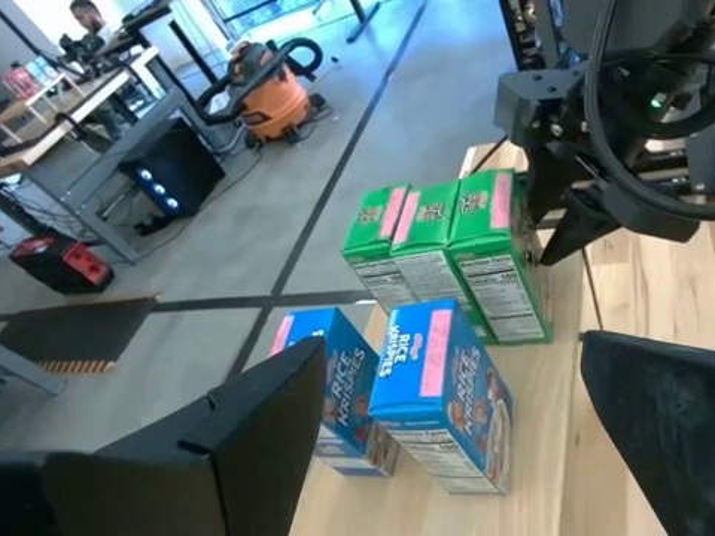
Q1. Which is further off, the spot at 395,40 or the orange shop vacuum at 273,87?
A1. spot at 395,40

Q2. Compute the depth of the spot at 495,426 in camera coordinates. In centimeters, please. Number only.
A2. 30.6

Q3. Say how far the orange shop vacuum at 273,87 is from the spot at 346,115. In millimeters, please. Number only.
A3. 500

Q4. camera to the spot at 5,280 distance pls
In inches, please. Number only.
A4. 164.6

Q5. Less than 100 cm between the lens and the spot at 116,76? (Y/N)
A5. N

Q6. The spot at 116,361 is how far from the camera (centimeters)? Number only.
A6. 257.8

